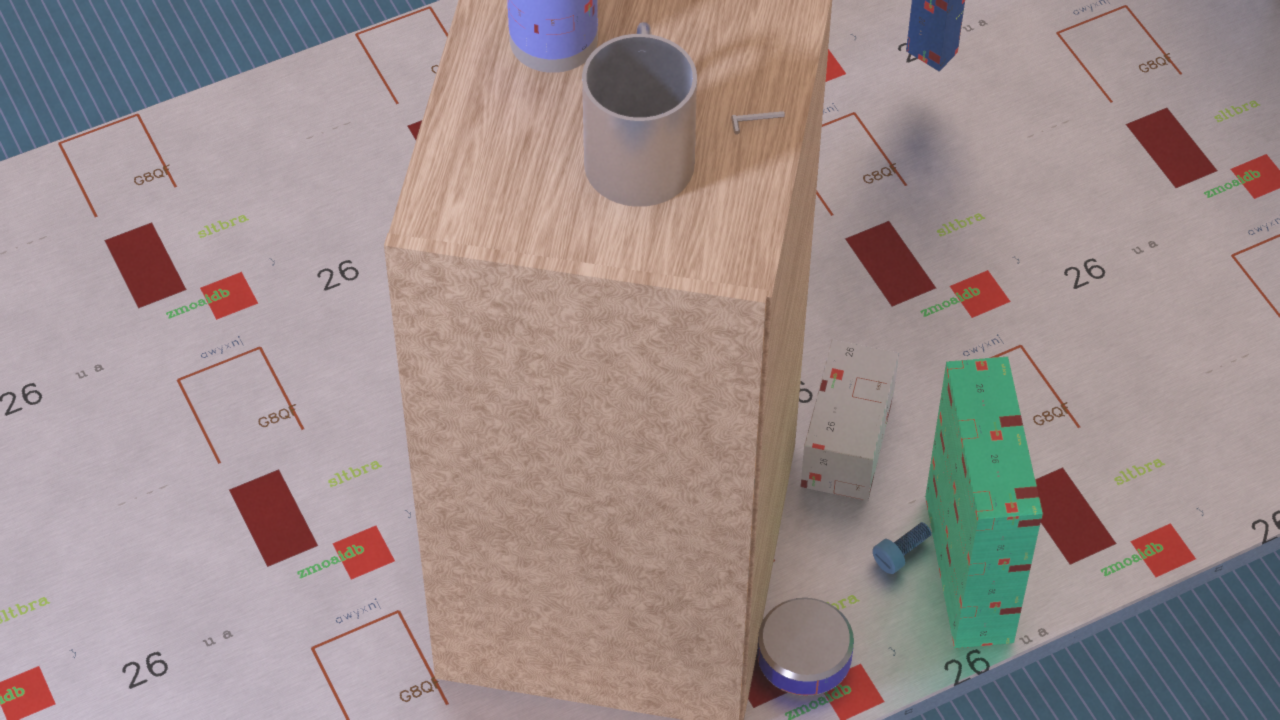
> Would you say the box near (849, 420) is behind the hex key near (753, 117), depth-wise, from the camera's view?
yes
> I want the depth gap: how far behind the mug near (644, 144) is the surface at (764, 633) in centimetres? No need to be exact. Write numbers in words.
fifty-four centimetres
> How much further from the camera does the surface at (1018, 87) appear to be than the surface at (492, 445) in centimetres? No need to be exact. Write numbers in words.
seventy-three centimetres
> I'm checking: the surface at (1094, 488) further than 650 centimetres from the camera?
no
